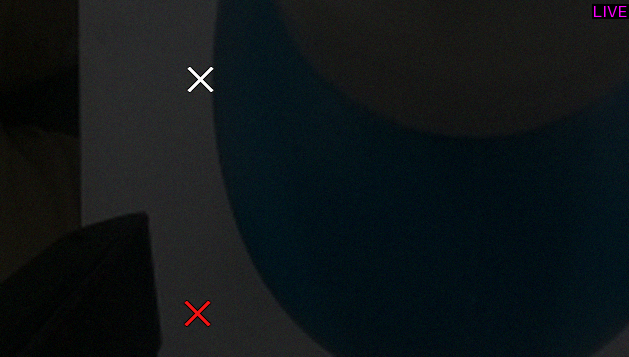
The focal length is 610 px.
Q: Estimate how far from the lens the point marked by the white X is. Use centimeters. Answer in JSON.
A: {"answer_cm": 24.7}
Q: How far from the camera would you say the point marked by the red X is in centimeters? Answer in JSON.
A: {"answer_cm": 22.2}
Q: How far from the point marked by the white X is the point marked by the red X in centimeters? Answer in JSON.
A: {"answer_cm": 9.1}
